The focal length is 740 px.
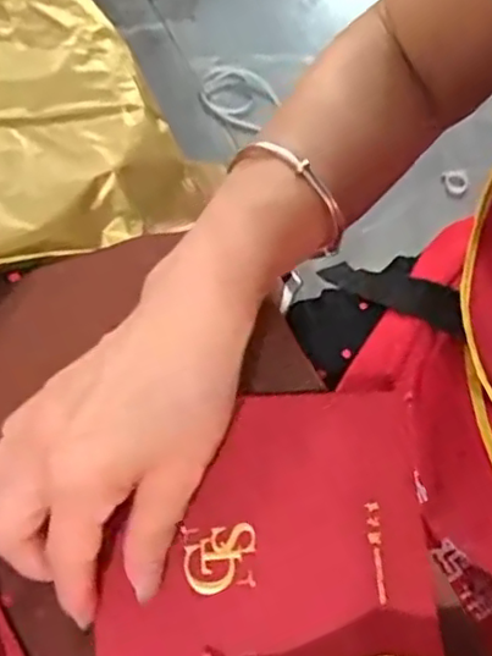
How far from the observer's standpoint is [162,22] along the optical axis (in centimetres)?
118.8

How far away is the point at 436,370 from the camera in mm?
408

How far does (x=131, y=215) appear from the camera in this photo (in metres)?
0.419

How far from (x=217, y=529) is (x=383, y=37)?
0.234m

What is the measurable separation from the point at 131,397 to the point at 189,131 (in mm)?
889

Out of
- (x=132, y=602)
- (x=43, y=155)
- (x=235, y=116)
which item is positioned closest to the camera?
(x=132, y=602)

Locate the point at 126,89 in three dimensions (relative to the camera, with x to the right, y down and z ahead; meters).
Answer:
(-0.068, -0.137, 0.432)

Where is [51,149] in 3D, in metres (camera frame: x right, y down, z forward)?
(-0.105, -0.097, 0.411)

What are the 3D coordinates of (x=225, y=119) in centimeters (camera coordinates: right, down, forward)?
(-2.9, -30.0, 106.9)

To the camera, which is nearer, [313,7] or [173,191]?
[173,191]

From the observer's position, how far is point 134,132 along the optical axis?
0.424 m

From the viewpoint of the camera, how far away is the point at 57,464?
0.257m

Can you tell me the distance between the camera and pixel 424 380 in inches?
16.27

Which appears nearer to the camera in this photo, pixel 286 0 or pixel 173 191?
pixel 173 191

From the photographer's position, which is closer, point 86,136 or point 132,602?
point 132,602

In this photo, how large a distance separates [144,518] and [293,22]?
1.072 meters

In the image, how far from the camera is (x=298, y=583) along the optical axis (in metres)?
0.301

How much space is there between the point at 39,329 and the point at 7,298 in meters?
0.022

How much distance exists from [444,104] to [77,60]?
207mm

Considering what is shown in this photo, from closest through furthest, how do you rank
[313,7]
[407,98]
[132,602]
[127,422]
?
[127,422] → [132,602] → [407,98] → [313,7]

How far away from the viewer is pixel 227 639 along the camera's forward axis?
29.2 centimetres

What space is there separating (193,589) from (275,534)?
4.0cm

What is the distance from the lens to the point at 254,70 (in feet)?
3.734
